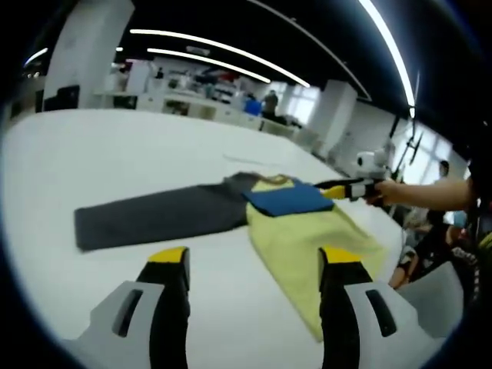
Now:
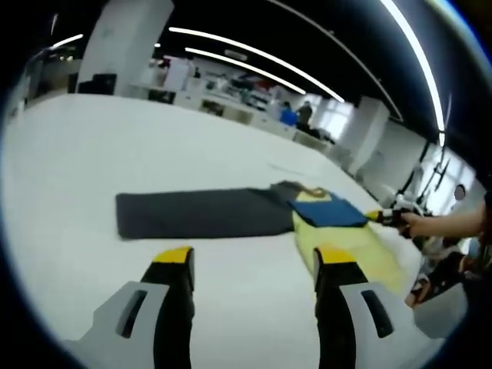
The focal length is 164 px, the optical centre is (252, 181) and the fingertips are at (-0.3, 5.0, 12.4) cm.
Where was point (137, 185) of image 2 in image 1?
[94, 197]
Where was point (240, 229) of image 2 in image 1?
[192, 228]
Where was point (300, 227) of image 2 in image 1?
[253, 218]
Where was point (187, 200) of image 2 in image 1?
[141, 205]
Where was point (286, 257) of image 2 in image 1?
[241, 252]
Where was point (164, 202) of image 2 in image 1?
[118, 210]
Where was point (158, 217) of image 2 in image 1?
[113, 226]
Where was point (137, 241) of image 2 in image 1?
[97, 252]
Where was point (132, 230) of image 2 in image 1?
[91, 242]
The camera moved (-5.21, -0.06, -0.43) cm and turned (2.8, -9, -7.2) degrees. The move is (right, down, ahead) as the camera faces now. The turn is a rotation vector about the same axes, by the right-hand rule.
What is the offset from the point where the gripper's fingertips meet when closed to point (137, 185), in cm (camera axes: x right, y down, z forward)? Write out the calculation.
Same point in image 1: (94, 197)
Lens distortion: too large to triangulate
Estimated depth ≈ 23.5 cm
Right of the camera ≈ -20.1 cm
Down from the camera ≈ 0.8 cm
Offset = (right, down, depth) - fingertips = (-20.1, 0.8, 23.5) - (-0.3, 5.0, 12.4) = (-19.8, -4.2, 11.1) cm
Between the fingers? no
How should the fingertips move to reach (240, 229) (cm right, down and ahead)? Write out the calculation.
Same point in image 1: (192, 228)
Lens distortion: too large to triangulate
Estimated depth ≈ 25.2 cm
Right of the camera ≈ -2.0 cm
Down from the camera ≈ 7.7 cm
Offset = (right, down, depth) - fingertips = (-2.0, 7.7, 25.2) - (-0.3, 5.0, 12.4) = (-1.7, 2.7, 12.8) cm
Between the fingers? no
